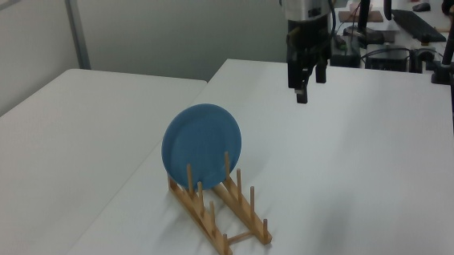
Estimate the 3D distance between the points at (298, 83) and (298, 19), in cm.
12.0
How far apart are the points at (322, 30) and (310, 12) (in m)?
0.051
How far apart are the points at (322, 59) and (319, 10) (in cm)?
13.0
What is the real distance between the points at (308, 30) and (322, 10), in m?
0.043
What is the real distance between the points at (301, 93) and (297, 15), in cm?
15.4
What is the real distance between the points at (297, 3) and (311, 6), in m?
0.025
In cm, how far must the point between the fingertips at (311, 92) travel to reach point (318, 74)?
4.8
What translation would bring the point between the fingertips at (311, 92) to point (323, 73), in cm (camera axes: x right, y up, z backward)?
2.7, 4.3, -0.6
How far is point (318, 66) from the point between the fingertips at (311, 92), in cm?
5.9
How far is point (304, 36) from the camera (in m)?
0.936
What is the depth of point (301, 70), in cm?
95.3
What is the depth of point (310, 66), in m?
0.973
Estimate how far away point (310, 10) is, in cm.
89.7
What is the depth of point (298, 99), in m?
1.009
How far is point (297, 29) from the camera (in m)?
0.937
